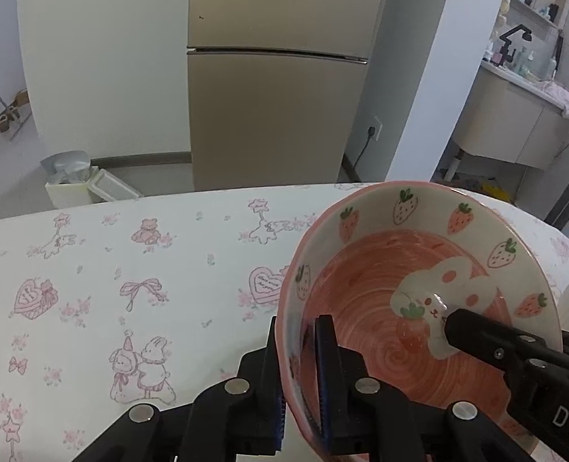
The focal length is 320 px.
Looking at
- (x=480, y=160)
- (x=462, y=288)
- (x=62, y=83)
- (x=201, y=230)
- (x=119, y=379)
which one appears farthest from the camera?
(x=480, y=160)

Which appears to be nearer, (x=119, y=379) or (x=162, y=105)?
(x=119, y=379)

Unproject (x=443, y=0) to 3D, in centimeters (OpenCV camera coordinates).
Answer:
(50.8, -77.6, 73.3)

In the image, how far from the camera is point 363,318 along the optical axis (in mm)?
144

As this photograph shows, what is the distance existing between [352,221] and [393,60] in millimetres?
1271

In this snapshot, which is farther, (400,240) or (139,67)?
(139,67)

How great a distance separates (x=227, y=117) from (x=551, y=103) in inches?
57.23

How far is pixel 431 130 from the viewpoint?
110.5 centimetres

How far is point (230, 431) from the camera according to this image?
0.063 m

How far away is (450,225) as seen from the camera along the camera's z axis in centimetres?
12.8

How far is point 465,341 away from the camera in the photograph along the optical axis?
12.0 cm

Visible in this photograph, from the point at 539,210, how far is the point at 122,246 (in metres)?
2.218

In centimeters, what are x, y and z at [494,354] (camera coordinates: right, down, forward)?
(8.6, 5.0, 10.1)

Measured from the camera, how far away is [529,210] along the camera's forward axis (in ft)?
5.363

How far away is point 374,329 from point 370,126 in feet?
4.439

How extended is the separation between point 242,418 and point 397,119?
4.130 ft

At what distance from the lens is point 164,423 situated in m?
0.064

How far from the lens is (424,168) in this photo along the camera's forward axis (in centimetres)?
124.8

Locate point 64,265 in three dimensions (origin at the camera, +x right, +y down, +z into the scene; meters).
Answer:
(-0.181, 0.026, 0.211)

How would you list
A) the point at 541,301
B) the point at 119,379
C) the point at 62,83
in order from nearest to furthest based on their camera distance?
the point at 541,301
the point at 119,379
the point at 62,83

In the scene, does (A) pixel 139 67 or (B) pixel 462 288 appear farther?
(A) pixel 139 67

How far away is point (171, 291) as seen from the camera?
0.211 meters

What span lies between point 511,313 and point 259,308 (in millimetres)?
156
